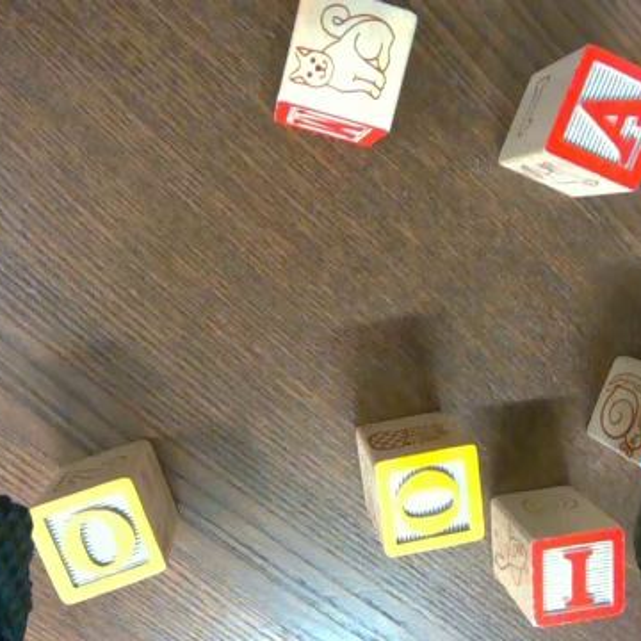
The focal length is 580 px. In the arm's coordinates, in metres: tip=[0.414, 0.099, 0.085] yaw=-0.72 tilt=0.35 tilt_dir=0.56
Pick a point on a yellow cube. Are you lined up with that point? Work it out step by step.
Yellow cube: pixel (415, 453)
Going straight down, the gripper lands at: (281, 390)
Error right in the image ≈ 0.037 m
Error up in the image ≈ -0.012 m
Image right, in the arm's axes = (cos(yaw), sin(yaw)) = (cos(-0.72), sin(-0.72)) = (0.752, -0.659)
Image up, in the arm's axes = (-sin(yaw), cos(yaw)) = (0.659, 0.752)
Move = error right * image right + error up * image up = 0.037 * (0.752, -0.659) + (-0.012) * (0.659, 0.752) = (0.020, -0.033) m
Target = tip + move = (0.414, 0.099) + (0.020, -0.033) = (0.434, 0.066) m
Distance to move = sqrt(0.020^2 + (-0.033)^2) = 0.039 m
Lined up (within 0.02 m)? 0.039 >= 0.02, so no
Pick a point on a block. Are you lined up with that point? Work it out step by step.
Block: pixel (590, 121)
Going straight down, the gripper lands at: (281, 390)
Error right in the image ≈ 0.083 m
Error up in the image ≈ 0.082 m
Image right, in the arm's axes = (cos(yaw), sin(yaw)) = (cos(-0.72), sin(-0.72)) = (0.752, -0.659)
Image up, in the arm's axes = (-sin(yaw), cos(yaw)) = (0.659, 0.752)
Move = error right * image right + error up * image up = 0.083 * (0.752, -0.659) + 0.082 * (0.659, 0.752) = (0.116, 0.007) m
Target = tip + move = (0.414, 0.099) + (0.116, 0.007) = (0.530, 0.106) m
Distance to move = sqrt(0.116^2 + 0.007^2) = 0.116 m
Lined up (within 0.02 m)? 0.116 >= 0.02, so no
